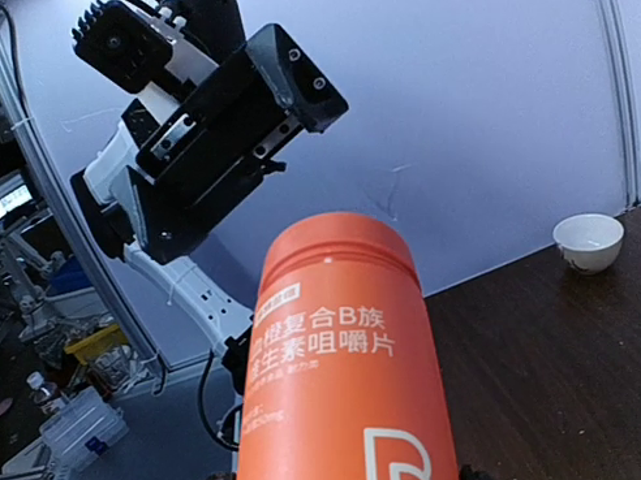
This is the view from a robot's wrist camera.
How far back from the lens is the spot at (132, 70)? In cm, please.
21.5 cm.

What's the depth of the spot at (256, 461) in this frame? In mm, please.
81 mm.

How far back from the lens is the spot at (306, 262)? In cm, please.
11.8 cm.

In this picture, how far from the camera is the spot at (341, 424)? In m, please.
0.080 m.

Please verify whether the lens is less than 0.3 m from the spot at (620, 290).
No.

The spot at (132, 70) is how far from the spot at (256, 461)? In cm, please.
21.1 cm.

